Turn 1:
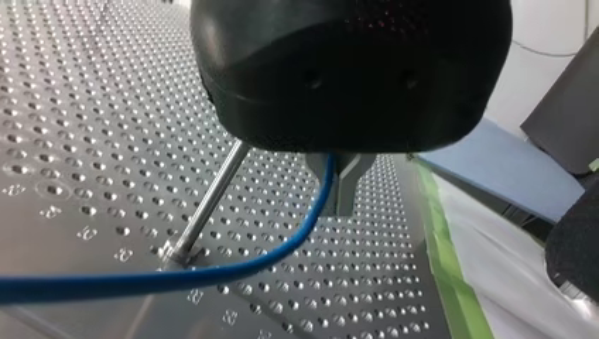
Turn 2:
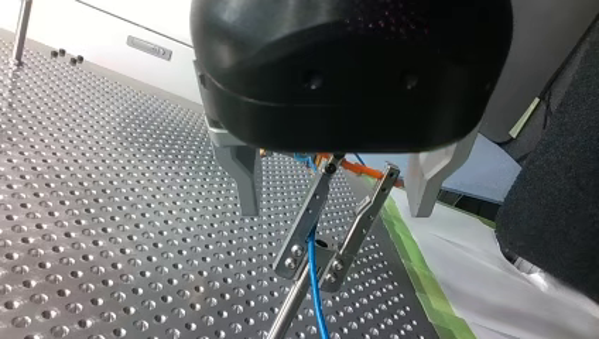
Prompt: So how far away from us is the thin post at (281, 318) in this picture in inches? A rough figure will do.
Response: 8

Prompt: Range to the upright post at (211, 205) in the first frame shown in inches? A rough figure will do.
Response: 9

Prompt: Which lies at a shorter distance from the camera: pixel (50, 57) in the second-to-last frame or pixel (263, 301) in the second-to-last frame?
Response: pixel (263, 301) in the second-to-last frame

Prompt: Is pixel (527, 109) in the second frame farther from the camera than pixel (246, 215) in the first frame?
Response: yes

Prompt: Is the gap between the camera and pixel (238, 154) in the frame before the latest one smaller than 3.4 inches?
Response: no

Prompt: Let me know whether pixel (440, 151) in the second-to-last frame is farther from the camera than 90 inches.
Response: no

